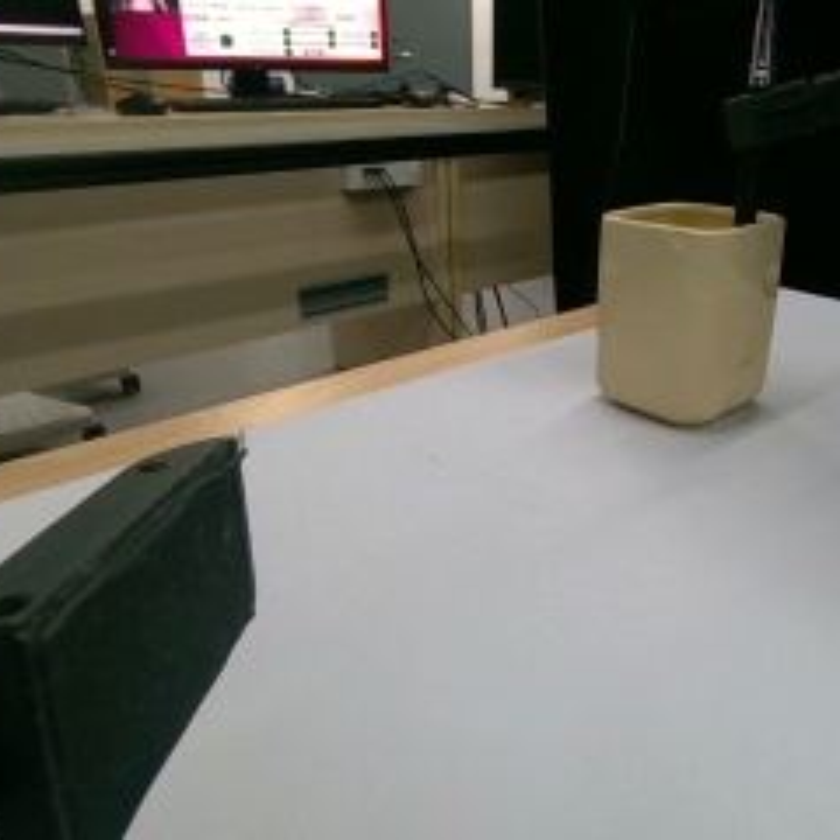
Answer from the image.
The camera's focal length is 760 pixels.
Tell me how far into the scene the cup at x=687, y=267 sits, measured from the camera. roughly 382 millimeters
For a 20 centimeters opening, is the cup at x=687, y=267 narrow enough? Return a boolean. true
